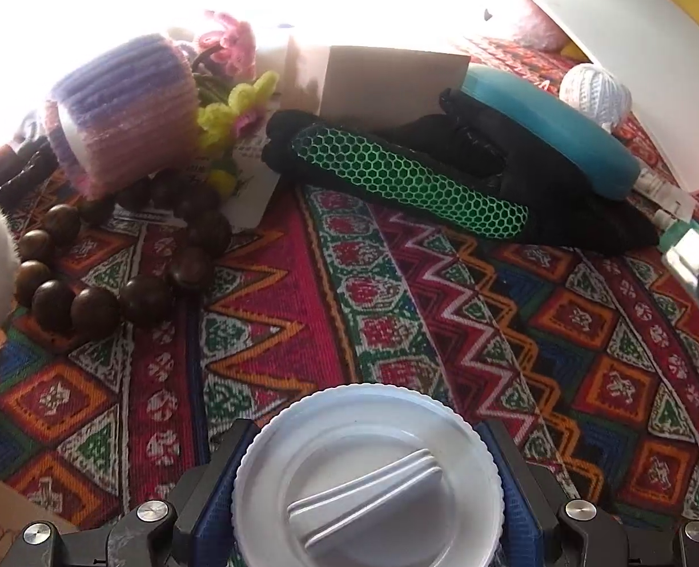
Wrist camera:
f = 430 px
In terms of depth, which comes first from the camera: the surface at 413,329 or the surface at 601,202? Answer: Looks like the surface at 413,329.
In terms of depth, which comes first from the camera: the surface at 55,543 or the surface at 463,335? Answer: Looks like the surface at 55,543.
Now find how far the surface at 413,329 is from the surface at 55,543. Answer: It comes to 128 mm.
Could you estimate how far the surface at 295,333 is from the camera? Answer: The surface at 295,333 sits about 145 mm away.
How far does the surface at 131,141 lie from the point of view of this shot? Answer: 142 mm.
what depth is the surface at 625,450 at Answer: About 122 mm from the camera.
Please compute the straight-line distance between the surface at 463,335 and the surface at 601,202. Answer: ~121 mm
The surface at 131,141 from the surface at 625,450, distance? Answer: roughly 217 mm
